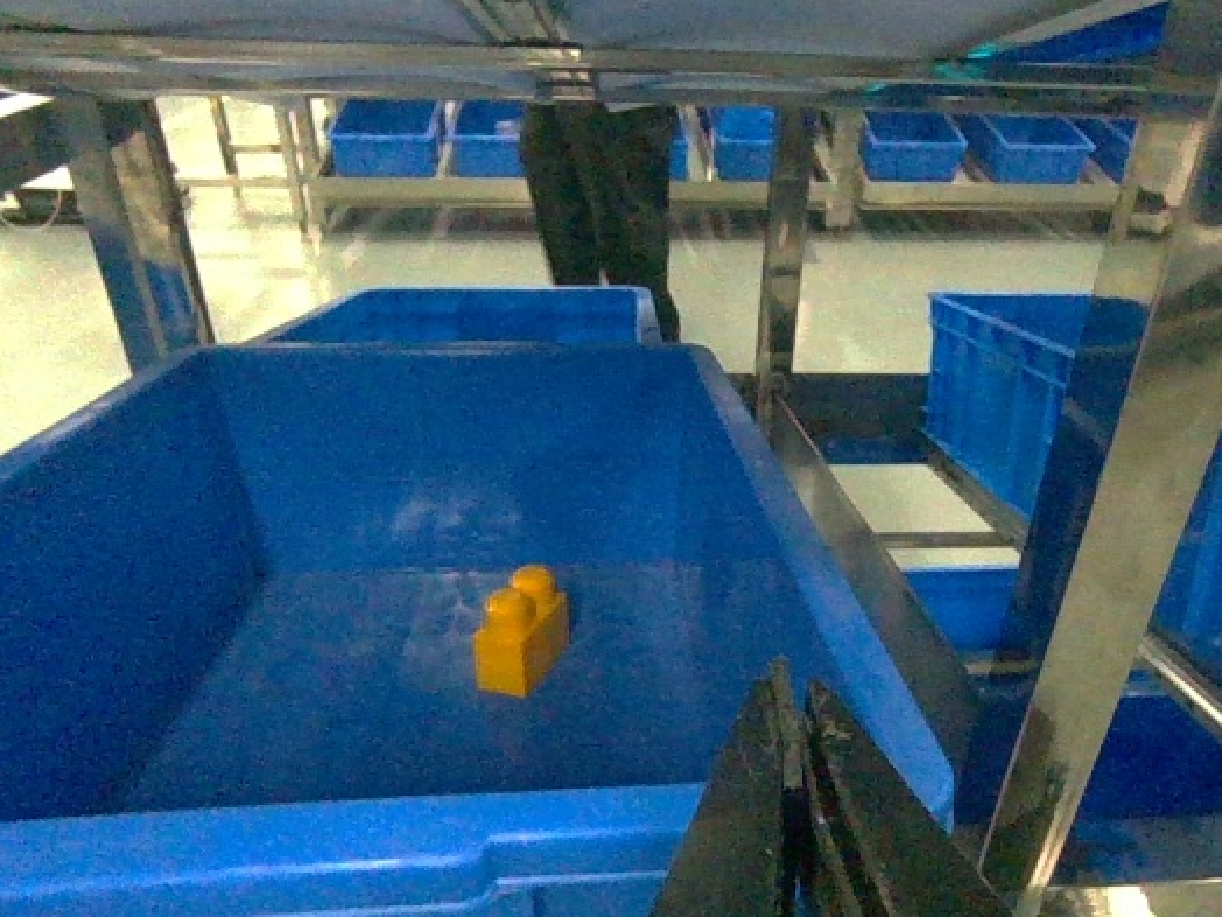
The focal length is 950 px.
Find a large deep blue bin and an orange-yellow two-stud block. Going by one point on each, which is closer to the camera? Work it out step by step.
Large deep blue bin: pixel (399, 316), depth ≈ 105.6 cm
Orange-yellow two-stud block: pixel (525, 631), depth ≈ 53.8 cm
Depths: 53.8 < 105.6
Closer: orange-yellow two-stud block
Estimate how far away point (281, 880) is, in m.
0.198
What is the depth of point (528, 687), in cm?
55.0
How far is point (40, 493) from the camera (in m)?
0.428
